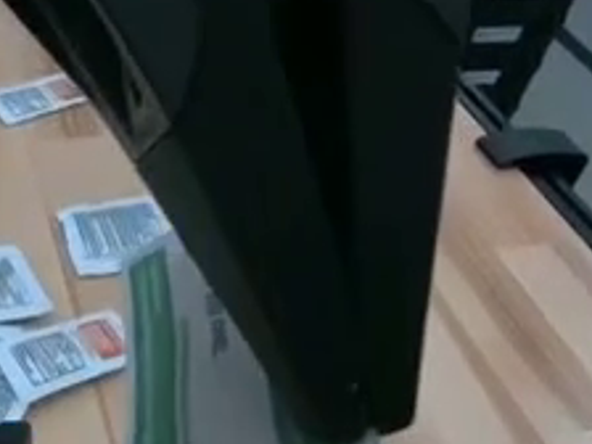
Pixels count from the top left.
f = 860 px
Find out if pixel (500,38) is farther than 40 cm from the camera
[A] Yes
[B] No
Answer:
A
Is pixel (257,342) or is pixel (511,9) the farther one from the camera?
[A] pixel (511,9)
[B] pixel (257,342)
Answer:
A
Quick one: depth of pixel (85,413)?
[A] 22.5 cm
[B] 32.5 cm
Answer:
B
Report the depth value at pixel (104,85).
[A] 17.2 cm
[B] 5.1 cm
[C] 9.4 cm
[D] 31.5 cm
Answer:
C
